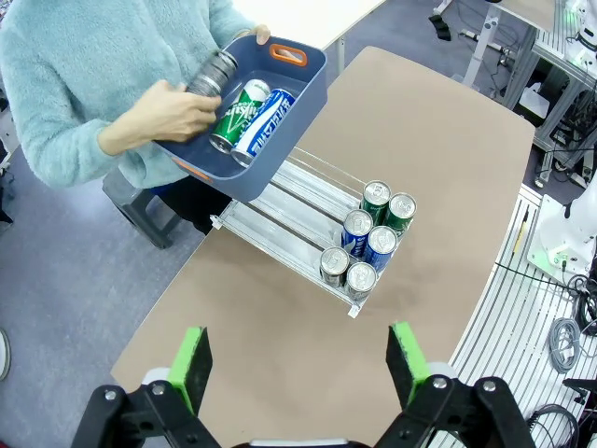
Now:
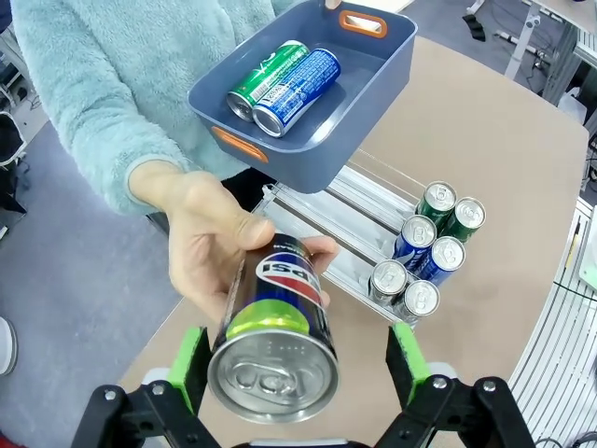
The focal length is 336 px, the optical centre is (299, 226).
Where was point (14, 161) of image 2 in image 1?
[0, 172]
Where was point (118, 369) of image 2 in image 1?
[108, 366]
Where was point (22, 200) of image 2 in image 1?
[8, 210]
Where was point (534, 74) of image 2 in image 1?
[498, 70]
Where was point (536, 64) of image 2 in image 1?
[501, 61]
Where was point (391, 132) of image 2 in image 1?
[342, 137]
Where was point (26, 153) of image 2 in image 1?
[10, 164]
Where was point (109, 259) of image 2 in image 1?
[95, 263]
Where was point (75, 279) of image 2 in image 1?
[63, 284]
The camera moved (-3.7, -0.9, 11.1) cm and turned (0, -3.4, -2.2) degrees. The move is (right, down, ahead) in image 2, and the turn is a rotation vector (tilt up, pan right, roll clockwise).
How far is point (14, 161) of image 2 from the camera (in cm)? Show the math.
Match in image 1: (0, 172)
Lens distortion: too large to triangulate
Depth by eye ~ 188.9 cm
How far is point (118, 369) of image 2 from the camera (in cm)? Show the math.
Match in image 1: (108, 366)
Lens distortion: too large to triangulate
Depth by eye ~ 142.9 cm
